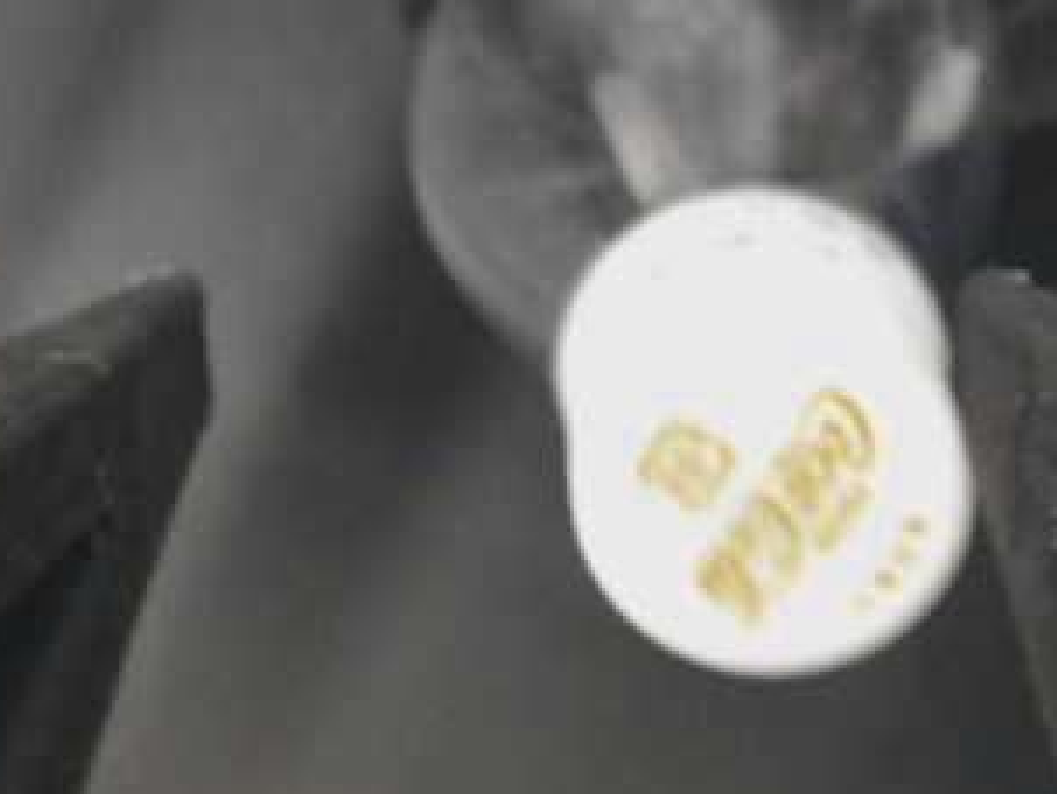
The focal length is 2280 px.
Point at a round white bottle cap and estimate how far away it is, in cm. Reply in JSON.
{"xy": [761, 428], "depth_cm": 17.2}
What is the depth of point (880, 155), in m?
0.223
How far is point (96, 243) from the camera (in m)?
0.371
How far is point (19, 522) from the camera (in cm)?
12.0
